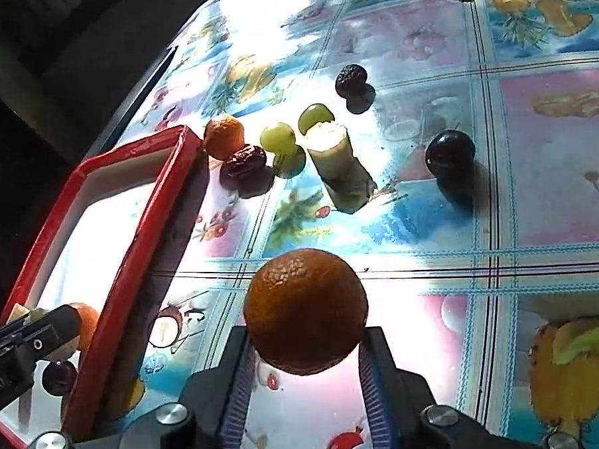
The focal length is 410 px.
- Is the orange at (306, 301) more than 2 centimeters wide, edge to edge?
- yep
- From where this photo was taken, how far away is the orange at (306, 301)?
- 10.8 centimeters
